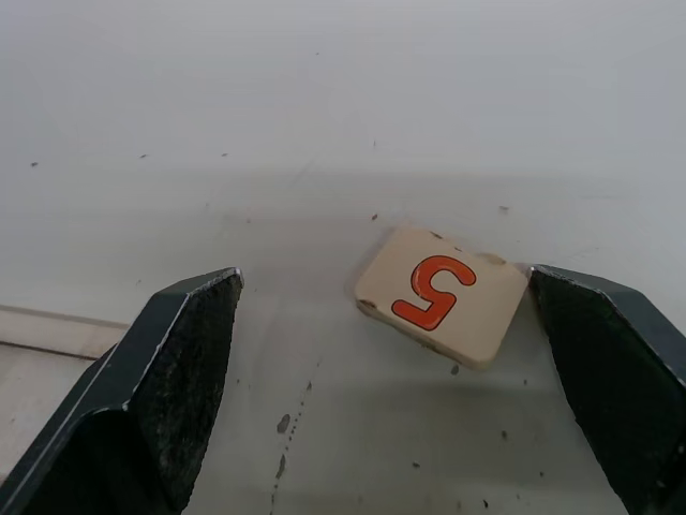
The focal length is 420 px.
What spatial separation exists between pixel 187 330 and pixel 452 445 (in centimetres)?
5.7

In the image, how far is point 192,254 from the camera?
0.387 ft

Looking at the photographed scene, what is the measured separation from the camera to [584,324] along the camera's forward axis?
8.1cm

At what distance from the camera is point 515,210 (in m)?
0.117

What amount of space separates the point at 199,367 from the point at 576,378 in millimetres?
74

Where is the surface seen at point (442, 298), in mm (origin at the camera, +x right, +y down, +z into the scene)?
(24, 10, 101)

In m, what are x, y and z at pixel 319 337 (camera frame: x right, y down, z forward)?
(-0.005, 0.019, 0.101)

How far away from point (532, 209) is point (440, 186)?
0.027 metres

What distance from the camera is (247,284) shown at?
0.363 ft

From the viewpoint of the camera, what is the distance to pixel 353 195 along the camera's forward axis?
12.6 centimetres

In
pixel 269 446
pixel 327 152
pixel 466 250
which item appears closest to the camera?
pixel 269 446

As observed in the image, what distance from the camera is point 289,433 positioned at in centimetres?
8.8

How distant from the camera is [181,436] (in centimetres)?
6.9

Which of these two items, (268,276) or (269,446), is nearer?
(269,446)

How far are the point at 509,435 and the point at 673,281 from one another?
57mm

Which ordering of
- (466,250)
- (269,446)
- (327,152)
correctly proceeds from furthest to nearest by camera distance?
(327,152), (466,250), (269,446)

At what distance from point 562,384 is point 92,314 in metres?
0.115

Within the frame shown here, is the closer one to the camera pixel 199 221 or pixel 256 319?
pixel 256 319

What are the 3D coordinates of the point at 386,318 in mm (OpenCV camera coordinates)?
(11, 15, 100)

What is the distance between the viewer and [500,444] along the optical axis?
0.084 m

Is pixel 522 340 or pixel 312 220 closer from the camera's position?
pixel 522 340

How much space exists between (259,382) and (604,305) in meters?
0.072

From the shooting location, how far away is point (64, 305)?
0.111 metres
